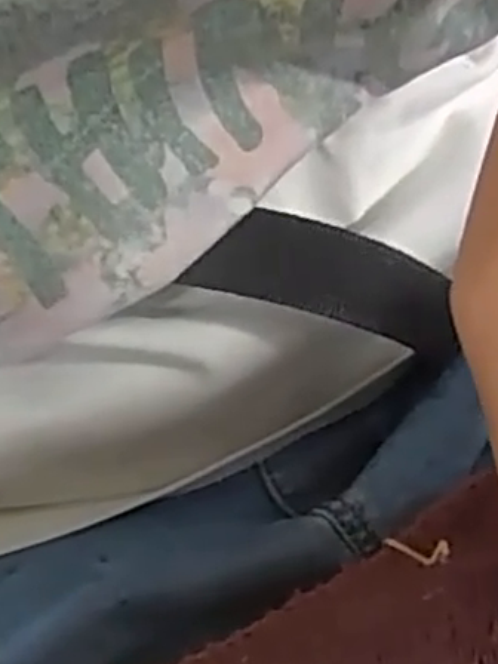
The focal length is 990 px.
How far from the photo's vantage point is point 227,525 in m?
0.29

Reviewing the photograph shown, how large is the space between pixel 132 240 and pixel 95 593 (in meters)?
0.11

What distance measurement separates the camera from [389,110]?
0.944 feet

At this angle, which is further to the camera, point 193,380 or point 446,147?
point 446,147

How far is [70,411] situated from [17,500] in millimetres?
38

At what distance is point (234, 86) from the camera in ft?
0.84

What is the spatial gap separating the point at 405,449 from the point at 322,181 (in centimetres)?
8.0

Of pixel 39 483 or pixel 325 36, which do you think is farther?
pixel 39 483

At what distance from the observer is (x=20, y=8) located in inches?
7.66

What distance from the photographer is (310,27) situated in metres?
0.24

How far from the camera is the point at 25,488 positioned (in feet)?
0.95

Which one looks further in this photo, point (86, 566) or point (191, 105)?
point (86, 566)

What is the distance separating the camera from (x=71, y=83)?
230 mm

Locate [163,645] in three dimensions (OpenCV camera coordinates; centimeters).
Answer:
(-2.5, 9.1, 27.6)

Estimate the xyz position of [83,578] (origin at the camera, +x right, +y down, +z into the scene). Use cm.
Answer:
(-4.9, 7.3, 28.7)

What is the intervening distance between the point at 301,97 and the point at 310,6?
0.108ft

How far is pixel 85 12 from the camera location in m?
0.20

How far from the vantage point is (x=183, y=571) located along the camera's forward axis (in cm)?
28.1

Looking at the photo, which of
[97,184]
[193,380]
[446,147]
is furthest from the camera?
[446,147]

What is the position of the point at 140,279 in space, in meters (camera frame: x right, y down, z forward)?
(-0.026, -0.012, 0.238)

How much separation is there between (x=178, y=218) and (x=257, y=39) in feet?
0.15

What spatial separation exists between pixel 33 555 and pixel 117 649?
0.04m

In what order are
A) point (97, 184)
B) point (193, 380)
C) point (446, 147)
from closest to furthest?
point (97, 184), point (193, 380), point (446, 147)
